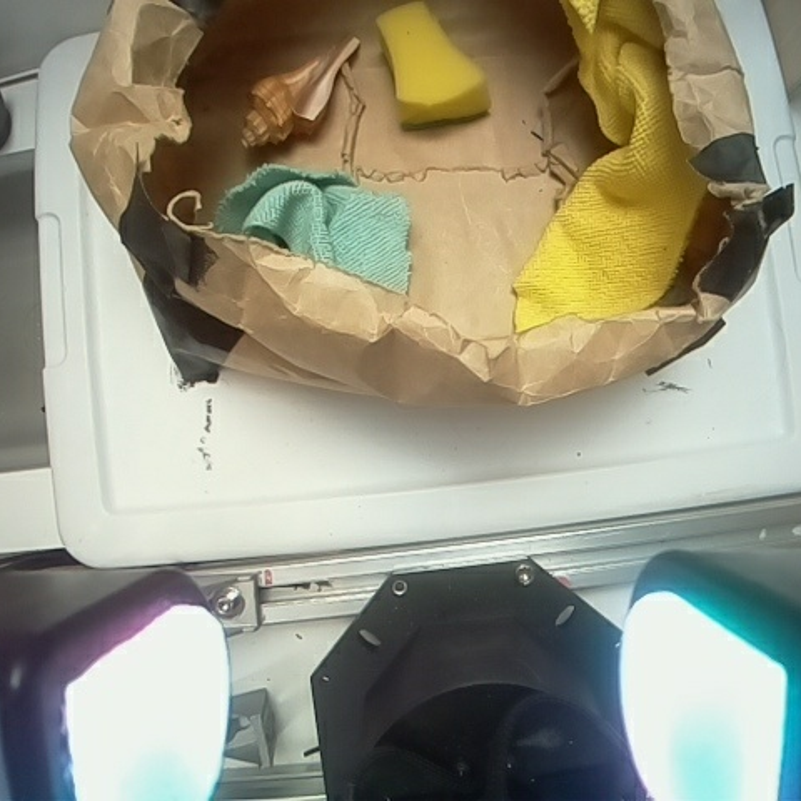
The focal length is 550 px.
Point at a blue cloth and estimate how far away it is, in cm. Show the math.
Location: (326, 216)
Opposite edges: (235, 186), (407, 246)
Size in the image = sqrt((407 - 235)^2 + (246 - 186)^2) = 182 px
Actual size: about 8.2 cm
Depth = focal length * actual size / size in the image = 550 * 8.2 / 182 = 24.8 cm
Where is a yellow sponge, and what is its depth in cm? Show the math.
Location: (431, 69)
Opposite edges: (393, 73), (466, 55)
Size in the image = sqrt((466 - 393)^2 + (73 - 55)^2) = 75 px
Actual size: about 3.7 cm
Depth = focal length * actual size / size in the image = 550 * 3.7 / 75 = 27.1 cm
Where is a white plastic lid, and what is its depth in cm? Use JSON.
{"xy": [401, 469], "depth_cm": 27.7}
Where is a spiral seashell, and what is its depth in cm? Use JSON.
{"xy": [291, 92], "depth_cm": 27.3}
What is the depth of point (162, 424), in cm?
28.1
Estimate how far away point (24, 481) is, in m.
0.289
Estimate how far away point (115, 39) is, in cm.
17.5
